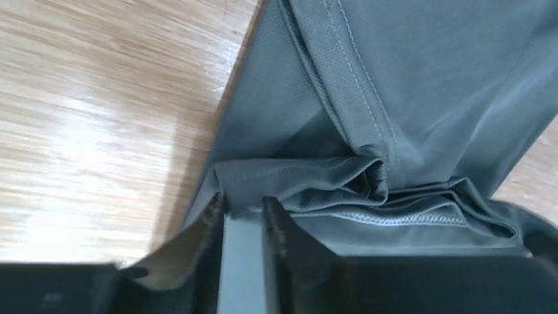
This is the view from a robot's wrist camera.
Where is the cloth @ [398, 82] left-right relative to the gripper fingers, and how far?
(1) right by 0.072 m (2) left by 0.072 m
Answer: 1
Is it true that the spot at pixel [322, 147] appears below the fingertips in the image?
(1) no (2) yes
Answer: 1
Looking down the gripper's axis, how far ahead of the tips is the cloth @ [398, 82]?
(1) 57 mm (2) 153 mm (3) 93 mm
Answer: 1
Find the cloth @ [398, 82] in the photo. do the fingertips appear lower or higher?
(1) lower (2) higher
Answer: 1
